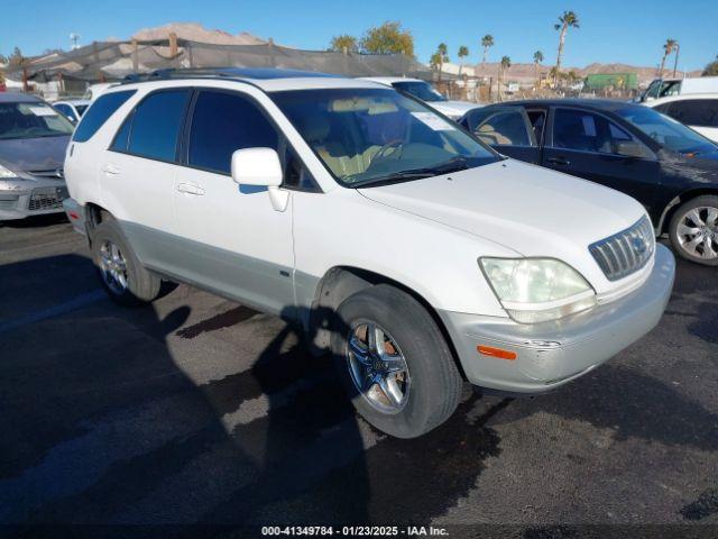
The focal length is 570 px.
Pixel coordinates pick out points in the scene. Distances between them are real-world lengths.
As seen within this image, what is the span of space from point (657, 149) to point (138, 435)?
5.49m

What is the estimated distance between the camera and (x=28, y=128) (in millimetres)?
8859

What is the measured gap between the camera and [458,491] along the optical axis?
2650 mm

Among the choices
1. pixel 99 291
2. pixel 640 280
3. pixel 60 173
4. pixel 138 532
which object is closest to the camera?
pixel 138 532

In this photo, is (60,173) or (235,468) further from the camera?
(60,173)

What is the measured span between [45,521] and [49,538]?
123 millimetres

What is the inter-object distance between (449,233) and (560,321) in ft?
2.09

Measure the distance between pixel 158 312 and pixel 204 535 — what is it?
9.23 feet

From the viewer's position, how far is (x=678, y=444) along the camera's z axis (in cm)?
295

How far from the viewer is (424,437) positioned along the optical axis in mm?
3059

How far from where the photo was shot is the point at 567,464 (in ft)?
9.27

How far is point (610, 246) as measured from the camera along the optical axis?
2852 mm

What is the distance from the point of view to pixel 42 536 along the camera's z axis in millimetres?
2416

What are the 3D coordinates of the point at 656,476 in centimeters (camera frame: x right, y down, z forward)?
(141, 98, 271)

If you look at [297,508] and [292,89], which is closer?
[297,508]

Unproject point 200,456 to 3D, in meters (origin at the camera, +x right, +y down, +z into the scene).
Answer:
(-0.81, 0.96, 2.94)

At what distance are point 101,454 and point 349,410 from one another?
1337 millimetres

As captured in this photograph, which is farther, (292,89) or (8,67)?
(8,67)

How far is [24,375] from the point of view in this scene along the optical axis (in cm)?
385

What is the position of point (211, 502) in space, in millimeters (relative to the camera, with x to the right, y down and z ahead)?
(-669, 1055, 2600)

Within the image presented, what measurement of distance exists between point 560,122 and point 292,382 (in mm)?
4680

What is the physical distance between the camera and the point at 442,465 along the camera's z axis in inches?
111

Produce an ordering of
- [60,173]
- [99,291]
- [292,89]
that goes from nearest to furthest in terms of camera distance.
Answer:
[292,89]
[99,291]
[60,173]
